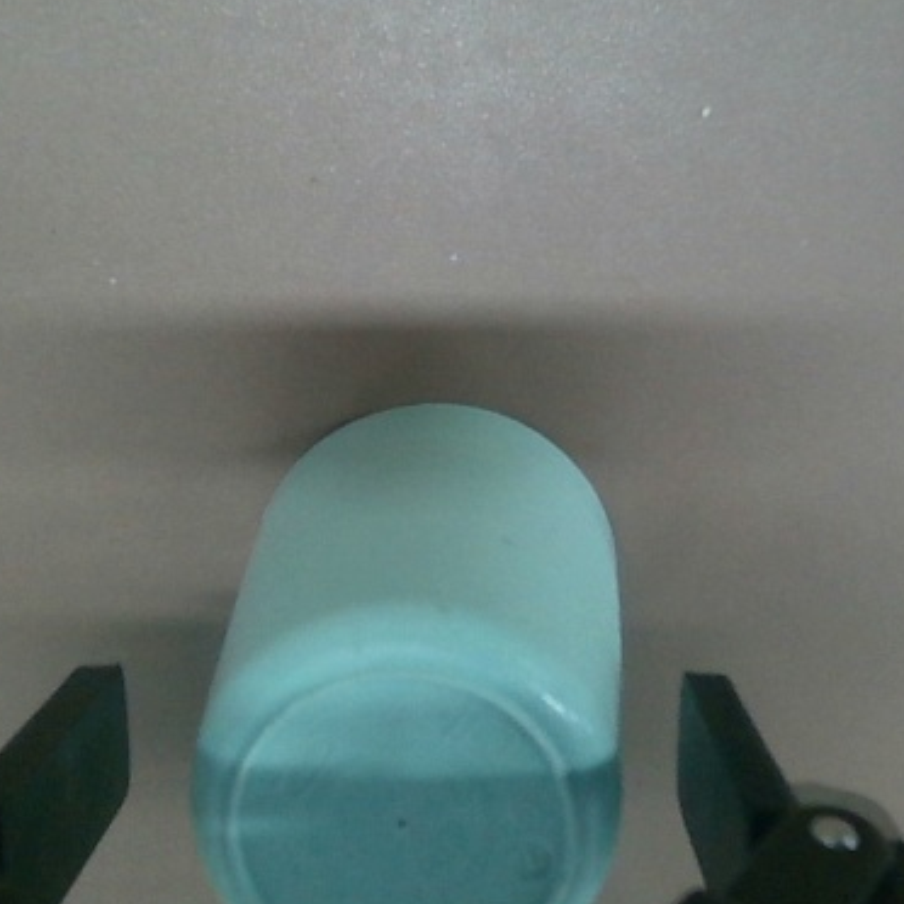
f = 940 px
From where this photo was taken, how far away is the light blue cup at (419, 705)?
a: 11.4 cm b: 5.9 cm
a: 11.4 cm
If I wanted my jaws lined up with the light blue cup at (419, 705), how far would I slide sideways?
right: 0.4 cm
